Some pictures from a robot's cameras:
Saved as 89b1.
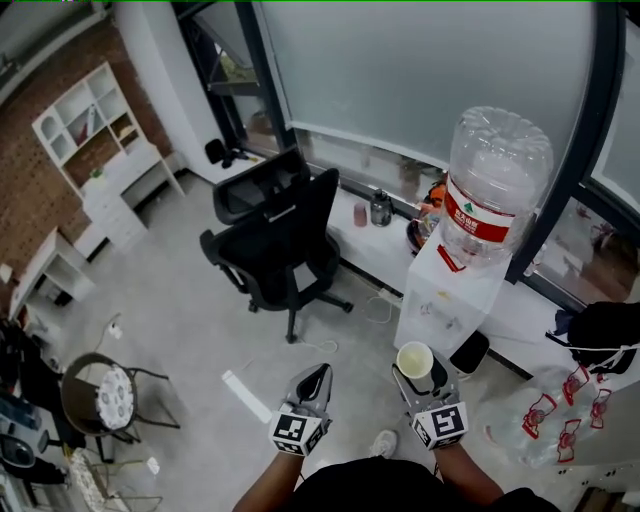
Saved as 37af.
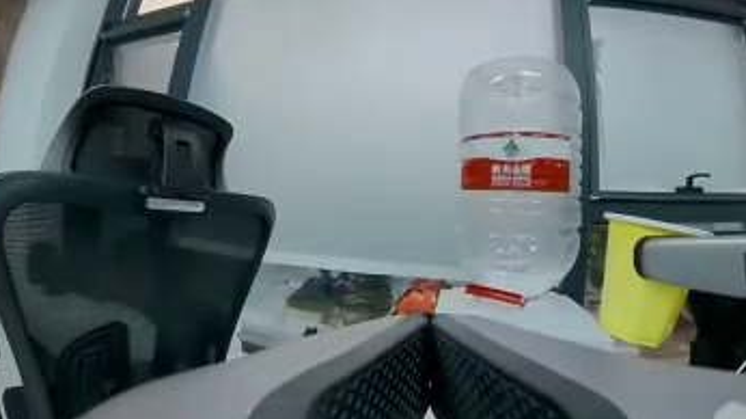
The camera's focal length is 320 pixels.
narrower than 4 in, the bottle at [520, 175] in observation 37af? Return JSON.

{"result": false}

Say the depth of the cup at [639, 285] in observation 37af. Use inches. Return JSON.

{"result_in": 6.9}

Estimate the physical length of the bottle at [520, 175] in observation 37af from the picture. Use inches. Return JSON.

{"result_in": 16.1}

